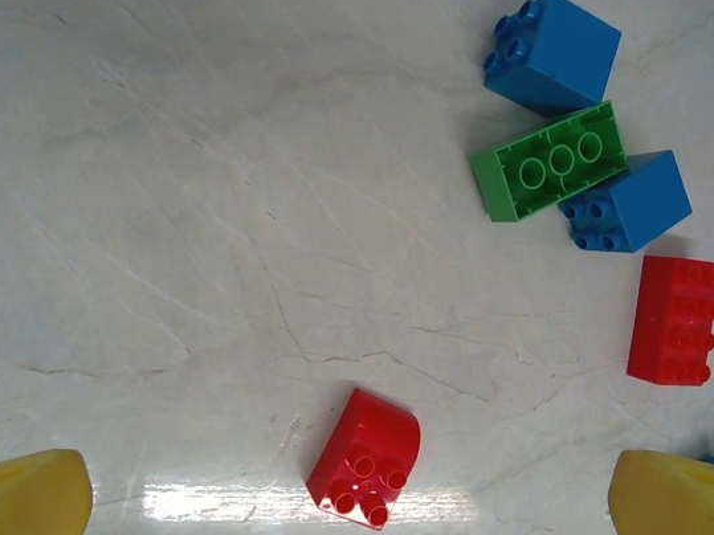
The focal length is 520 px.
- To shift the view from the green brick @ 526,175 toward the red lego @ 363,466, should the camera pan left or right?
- left
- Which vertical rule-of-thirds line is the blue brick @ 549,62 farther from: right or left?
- left
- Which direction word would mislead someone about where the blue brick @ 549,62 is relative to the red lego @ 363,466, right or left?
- left
